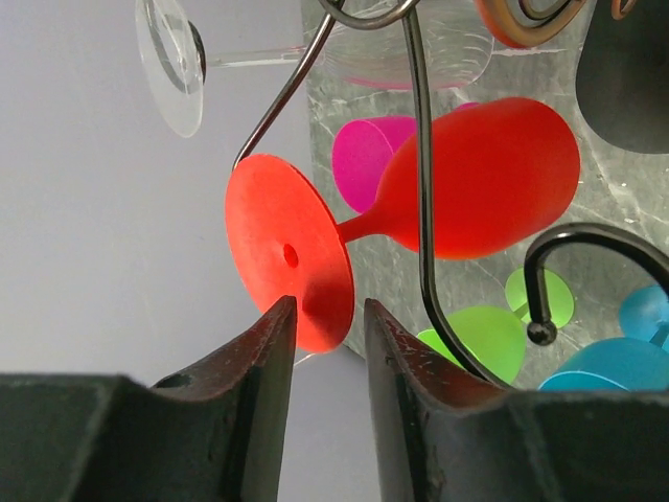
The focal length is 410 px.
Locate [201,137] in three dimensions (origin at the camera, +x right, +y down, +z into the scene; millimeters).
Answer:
(-178, -156, 548)

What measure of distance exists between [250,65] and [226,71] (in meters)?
0.037

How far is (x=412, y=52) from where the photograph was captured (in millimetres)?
107

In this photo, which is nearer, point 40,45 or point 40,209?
point 40,45

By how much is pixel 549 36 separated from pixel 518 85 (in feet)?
0.812

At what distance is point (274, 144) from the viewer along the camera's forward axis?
0.625 m

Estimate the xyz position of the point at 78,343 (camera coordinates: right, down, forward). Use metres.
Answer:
(-0.331, 0.117, 0.528)

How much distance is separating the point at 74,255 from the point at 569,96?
1.832 feet

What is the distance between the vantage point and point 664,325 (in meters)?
0.350

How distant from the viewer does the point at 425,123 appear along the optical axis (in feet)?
0.350

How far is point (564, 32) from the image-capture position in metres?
0.346

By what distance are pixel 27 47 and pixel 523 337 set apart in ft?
1.825

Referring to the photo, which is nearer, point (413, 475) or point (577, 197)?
point (413, 475)

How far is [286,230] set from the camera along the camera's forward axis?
145 millimetres

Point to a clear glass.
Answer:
[172,63]

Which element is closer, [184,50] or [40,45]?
[184,50]

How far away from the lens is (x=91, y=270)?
51.0 centimetres

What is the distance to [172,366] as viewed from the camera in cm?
63.1
